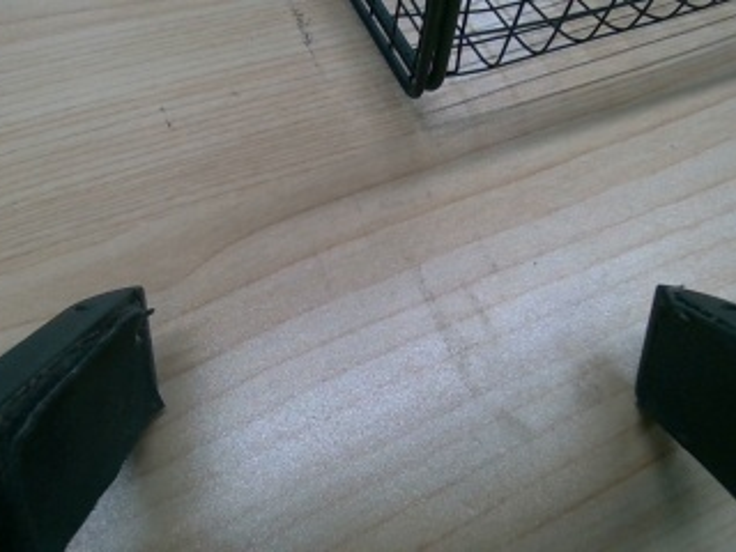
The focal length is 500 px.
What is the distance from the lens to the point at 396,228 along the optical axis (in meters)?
0.12

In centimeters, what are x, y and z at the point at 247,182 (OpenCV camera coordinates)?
(-3.0, -2.3, 12.0)

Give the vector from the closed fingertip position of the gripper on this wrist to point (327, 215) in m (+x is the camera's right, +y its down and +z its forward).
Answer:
(-0.013, -0.022, 0.003)

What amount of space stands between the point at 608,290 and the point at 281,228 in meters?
0.07

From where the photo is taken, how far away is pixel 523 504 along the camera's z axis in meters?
0.09

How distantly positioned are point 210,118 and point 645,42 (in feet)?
0.41

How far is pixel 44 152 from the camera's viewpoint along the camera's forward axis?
0.402 feet

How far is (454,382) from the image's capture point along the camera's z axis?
0.10 metres

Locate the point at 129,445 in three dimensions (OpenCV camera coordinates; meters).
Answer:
(-0.037, 0.026, 0.076)

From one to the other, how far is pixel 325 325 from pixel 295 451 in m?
0.03

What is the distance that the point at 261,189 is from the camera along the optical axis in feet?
0.39

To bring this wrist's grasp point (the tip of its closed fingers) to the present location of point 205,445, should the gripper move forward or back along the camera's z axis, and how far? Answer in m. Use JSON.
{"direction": "back", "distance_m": 0.020}

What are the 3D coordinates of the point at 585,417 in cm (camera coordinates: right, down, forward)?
(4.2, 2.7, 9.9)

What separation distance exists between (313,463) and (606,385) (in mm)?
60

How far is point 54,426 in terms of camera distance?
0.192 feet

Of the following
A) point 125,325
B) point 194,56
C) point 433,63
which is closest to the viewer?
point 125,325

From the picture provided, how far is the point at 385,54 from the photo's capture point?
0.13 meters

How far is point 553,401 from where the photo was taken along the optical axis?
10.0 centimetres

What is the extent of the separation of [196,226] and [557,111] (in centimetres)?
9.7

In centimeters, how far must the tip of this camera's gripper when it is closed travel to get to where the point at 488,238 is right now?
2.9

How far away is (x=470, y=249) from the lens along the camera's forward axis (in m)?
0.11

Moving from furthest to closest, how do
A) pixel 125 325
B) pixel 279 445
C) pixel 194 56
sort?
pixel 194 56 → pixel 279 445 → pixel 125 325

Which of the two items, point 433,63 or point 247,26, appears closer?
point 433,63

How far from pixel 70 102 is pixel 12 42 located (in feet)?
0.11

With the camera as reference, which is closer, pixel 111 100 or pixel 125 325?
pixel 125 325

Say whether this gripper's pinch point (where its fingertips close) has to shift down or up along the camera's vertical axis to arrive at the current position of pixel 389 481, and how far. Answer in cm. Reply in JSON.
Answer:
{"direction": "down", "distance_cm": 3.0}

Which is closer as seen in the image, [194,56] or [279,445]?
[279,445]
